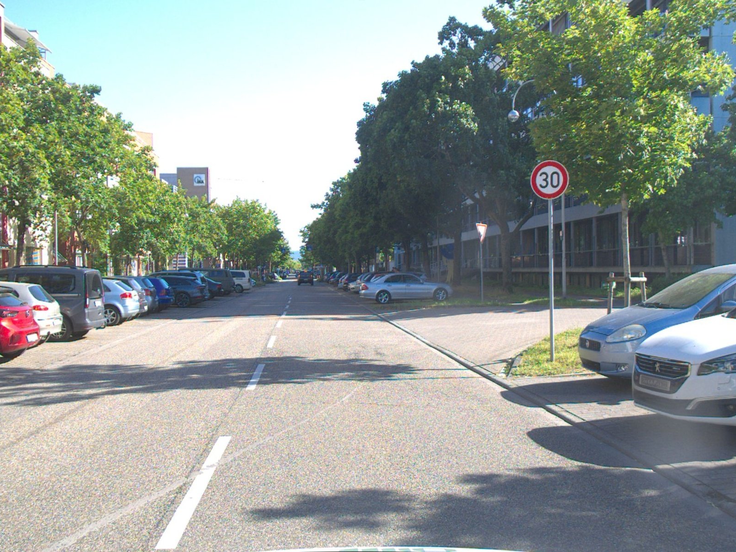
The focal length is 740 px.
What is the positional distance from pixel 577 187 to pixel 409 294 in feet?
76.4

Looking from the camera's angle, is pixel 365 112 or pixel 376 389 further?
pixel 365 112

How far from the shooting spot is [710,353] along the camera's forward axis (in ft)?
21.8

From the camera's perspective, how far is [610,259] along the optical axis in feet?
153

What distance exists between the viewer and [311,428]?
24.7 feet

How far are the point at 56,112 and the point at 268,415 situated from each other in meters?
28.6

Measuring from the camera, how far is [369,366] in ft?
42.1

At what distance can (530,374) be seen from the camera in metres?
11.3

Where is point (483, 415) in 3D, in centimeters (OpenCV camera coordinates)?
(130, 150, 840)

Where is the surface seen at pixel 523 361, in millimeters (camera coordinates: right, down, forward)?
(2541, 1333, 12151)

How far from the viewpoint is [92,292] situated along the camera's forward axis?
18.5m

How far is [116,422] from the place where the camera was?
8169mm

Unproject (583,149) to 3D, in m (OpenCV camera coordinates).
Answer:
(3.97, -2.23, 13.76)

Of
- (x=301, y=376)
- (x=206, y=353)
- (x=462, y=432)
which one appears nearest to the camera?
(x=462, y=432)

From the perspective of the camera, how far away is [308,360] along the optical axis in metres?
13.7

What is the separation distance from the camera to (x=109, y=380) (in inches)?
456

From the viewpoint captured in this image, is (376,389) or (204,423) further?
(376,389)

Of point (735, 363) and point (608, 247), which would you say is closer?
point (735, 363)

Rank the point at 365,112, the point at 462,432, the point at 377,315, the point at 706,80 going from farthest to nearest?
the point at 365,112, the point at 377,315, the point at 706,80, the point at 462,432

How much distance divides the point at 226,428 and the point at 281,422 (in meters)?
0.63

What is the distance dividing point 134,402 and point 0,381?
3.85m

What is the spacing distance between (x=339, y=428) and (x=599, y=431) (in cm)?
259

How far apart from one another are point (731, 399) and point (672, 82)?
8.22 meters
